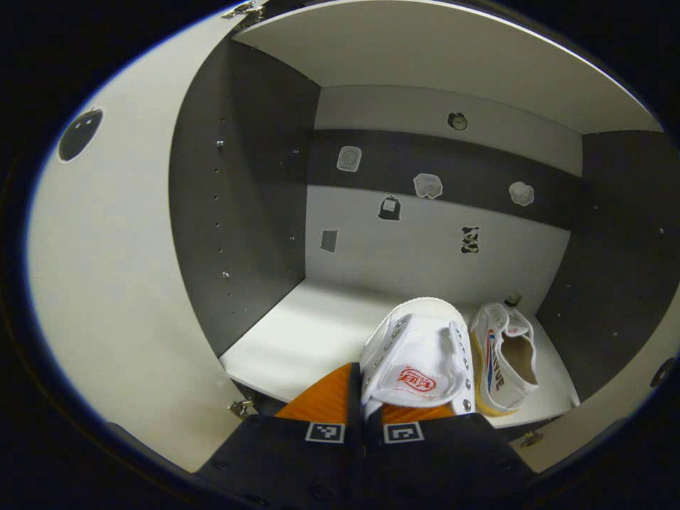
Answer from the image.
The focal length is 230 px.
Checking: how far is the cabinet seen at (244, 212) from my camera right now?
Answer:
24.8 cm
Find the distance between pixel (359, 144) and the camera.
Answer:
32.7 cm
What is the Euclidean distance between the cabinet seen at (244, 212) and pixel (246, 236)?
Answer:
3.5 cm
